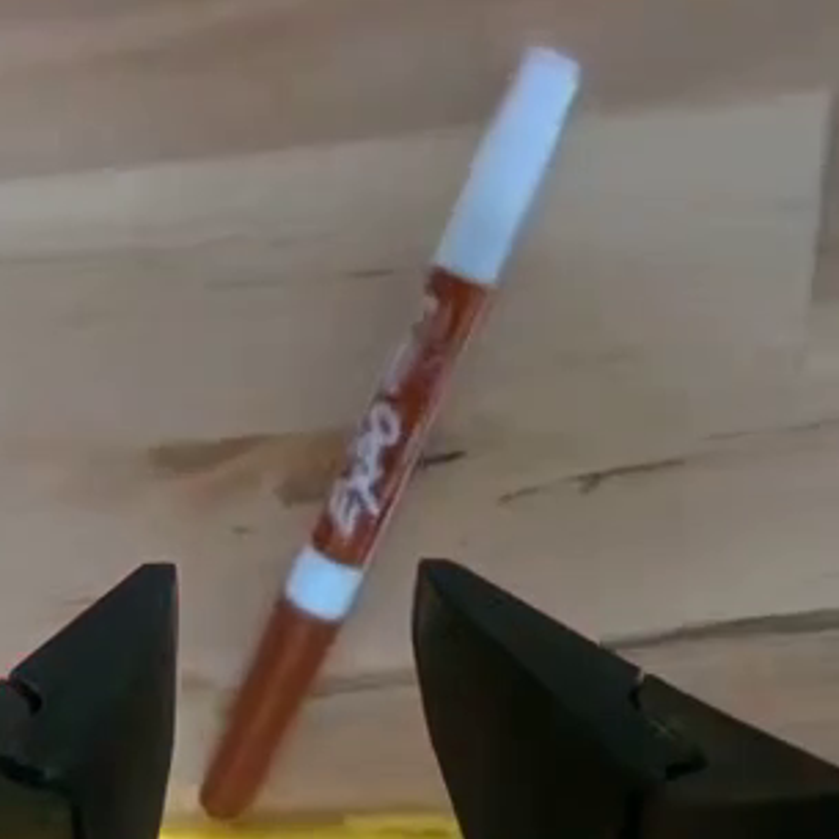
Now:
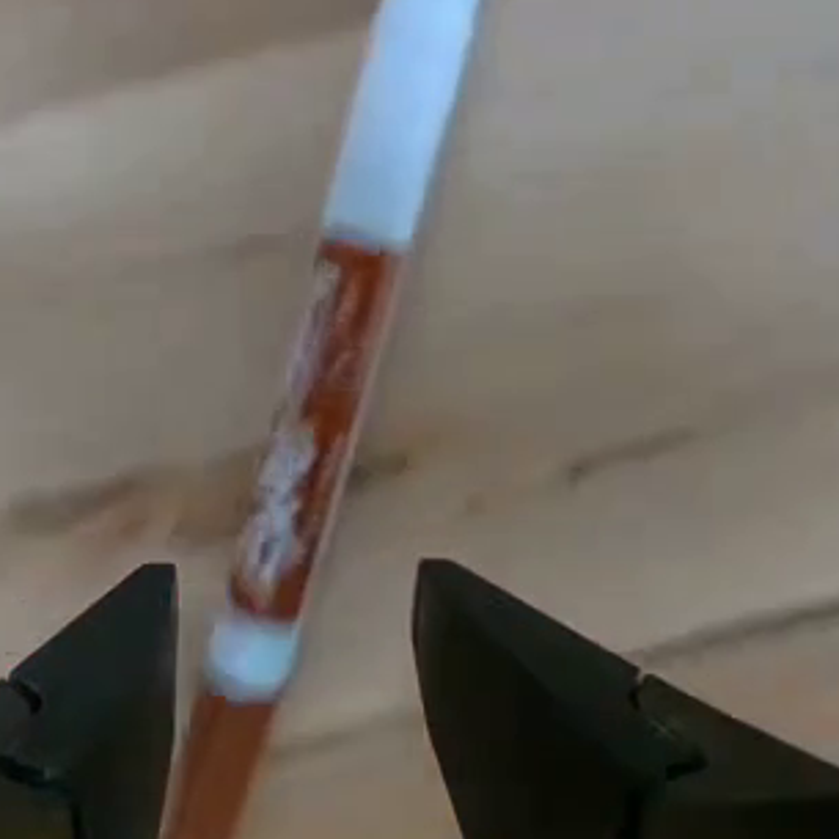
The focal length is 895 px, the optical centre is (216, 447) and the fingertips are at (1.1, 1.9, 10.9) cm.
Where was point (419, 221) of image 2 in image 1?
[502, 270]
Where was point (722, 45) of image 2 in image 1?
[725, 182]
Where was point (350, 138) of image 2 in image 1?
[458, 204]
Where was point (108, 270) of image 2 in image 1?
[260, 276]
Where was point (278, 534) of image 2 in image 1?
[359, 495]
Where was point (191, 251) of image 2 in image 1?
[326, 270]
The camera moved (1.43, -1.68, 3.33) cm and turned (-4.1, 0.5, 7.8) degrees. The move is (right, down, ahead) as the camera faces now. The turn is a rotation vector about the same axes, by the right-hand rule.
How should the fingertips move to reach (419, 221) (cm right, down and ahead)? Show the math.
Same point in image 1: (502, 270)
Lens distortion: small
Corrected for the turn = (502, 270) rotated by (4.1, -0.5, -7.8) degrees = (467, 166)
Parallax in y = 166 − 221 = -55 px
Pixels from centre = 166 − 447 = -281 px
Depth = (focal length × move down − pixels from centre × move ahead) ÷ parallax = (895 × (-1.68) − (-281) × 3.33) ÷ (-55) = (-1503.6 − (-935.73)) ÷ (-55) = -567.87 ÷ (-55) = 10.3 cm
Right of the camera = (x − centre x) × depth ÷ focal length = (419 − 216) × 10.3 ÷ 895 = 2.3 cm
Down from the camera = (y − centre y) × depth ÷ focal length = (221 − 447) × 10.3 ÷ 895 = -2.6 cm
From the fingertips = (right, down, depth) − fingertips = (2.3, -2.6, 10.3) − (1.1, 1.9, 10.9) = (1.2, -4.5, -0.6) cm
Between the fingers? no
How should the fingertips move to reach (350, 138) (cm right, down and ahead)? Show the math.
Same point in image 1: (458, 204)
Lens distortion: small
Corrected for the turn = (458, 204) rotated by (4.1, -0.5, -7.8) degrees = (415, 103)
Parallax in x = 415 − 350 = 65 px
Pixels from centre = 415 − 216 = 199 px
Depth = (focal length × move right − pixels from centre × move ahead) ÷ parallax = (895 × 1.43 − 199 × 3.33) ÷ 65 = (1279.85 − 662.67) ÷ 65 = 617.18 ÷ 65 = 9.5 cm
Right of the camera = (x − centre x) × depth ÷ focal length = (350 − 216) × 9.5 ÷ 895 = 1.4 cm
Down from the camera = (y − centre y) × depth ÷ focal length = (138 − 447) × 9.5 ÷ 895 = -3.3 cm
From the fingertips = (right, down, depth) − fingertips = (1.4, -3.3, 9.5) − (1.1, 1.9, 10.9) = (0.3, -5.2, -1.4) cm
Between the fingers? no
